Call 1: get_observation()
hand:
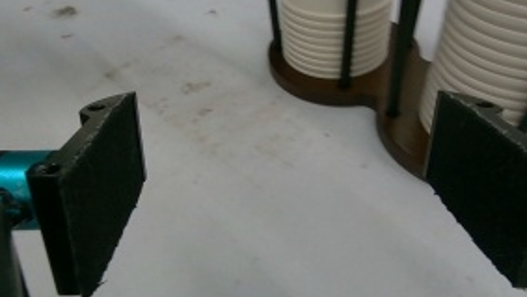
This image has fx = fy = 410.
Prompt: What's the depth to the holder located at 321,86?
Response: 0.262 metres

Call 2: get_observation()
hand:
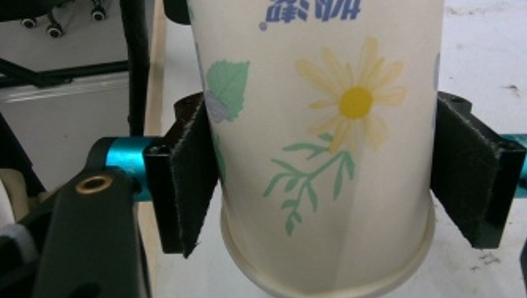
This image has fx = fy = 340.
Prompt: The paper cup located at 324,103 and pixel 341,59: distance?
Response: 0.010 metres

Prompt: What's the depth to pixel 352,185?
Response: 0.079 metres

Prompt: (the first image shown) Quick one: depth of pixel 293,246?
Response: 0.196 metres

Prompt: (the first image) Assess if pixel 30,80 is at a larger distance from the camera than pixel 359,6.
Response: yes

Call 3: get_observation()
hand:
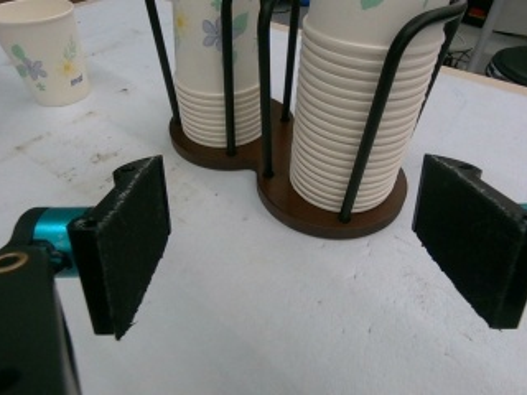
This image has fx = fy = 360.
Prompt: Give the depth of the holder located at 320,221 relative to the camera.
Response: 0.224 metres

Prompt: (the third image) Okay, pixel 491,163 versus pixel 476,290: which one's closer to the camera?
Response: pixel 476,290

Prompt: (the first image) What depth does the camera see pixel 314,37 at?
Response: 0.248 metres

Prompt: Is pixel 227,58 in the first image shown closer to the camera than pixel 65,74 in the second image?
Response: yes

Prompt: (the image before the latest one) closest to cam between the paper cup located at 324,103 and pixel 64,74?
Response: the paper cup located at 324,103

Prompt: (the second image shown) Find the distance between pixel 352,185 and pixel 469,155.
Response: 0.030 metres

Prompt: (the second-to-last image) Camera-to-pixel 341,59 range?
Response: 0.068 metres

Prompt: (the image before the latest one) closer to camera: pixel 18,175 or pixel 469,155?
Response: pixel 469,155

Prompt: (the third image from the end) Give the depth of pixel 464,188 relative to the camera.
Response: 0.094 metres

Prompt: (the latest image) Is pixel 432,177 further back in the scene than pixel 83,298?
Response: no

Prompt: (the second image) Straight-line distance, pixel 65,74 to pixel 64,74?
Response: 0.006 metres

